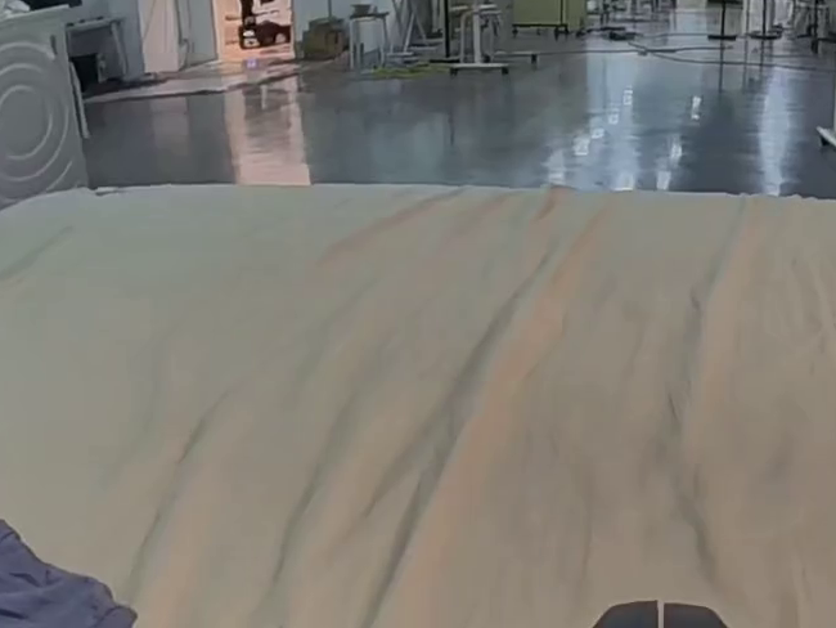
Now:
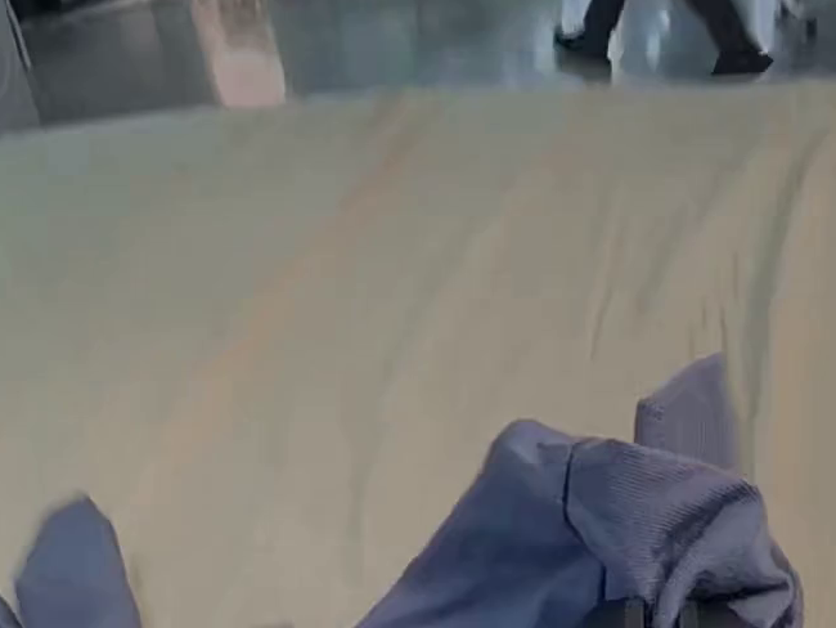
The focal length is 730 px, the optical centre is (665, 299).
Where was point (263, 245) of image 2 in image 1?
[477, 306]
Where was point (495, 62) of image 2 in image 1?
[549, 182]
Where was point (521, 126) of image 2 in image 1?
[694, 224]
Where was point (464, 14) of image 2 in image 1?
[496, 136]
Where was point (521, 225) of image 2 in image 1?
[741, 305]
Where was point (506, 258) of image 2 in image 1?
[742, 330]
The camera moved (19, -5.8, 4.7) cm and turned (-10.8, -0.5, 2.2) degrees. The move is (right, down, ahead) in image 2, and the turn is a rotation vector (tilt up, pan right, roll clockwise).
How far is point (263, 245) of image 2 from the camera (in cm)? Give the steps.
Same point in image 1: (477, 306)
Lens distortion: too large to triangulate
Estimated depth ≈ 57.9 cm
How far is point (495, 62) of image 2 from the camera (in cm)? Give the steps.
Same point in image 1: (549, 182)
Lens distortion: too large to triangulate
Estimated depth ≈ 268.9 cm
